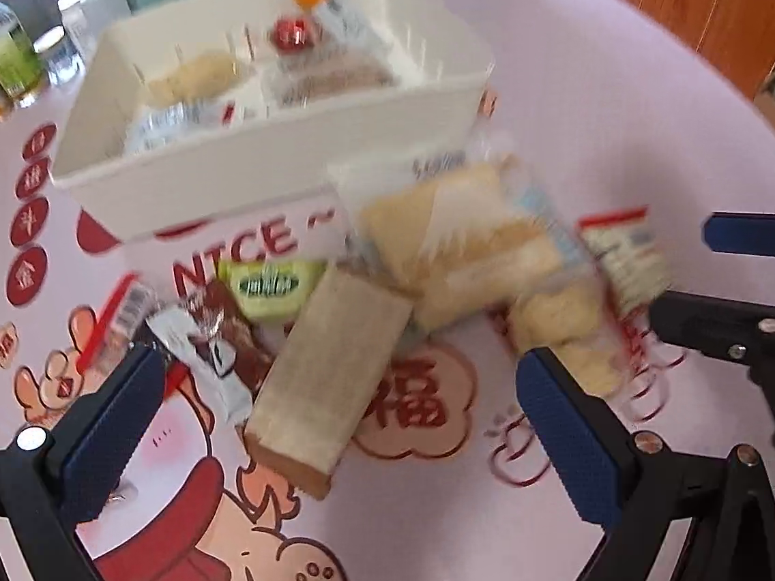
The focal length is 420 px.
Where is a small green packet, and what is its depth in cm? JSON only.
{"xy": [270, 288], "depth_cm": 25.5}
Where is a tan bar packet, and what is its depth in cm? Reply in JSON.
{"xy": [331, 370], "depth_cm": 21.6}
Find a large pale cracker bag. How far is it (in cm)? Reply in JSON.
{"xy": [467, 239], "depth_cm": 24.6}
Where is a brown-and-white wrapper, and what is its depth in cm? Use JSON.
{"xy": [215, 349], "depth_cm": 22.7}
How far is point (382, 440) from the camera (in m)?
0.21
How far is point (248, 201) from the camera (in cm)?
30.1
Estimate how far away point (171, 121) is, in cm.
30.6
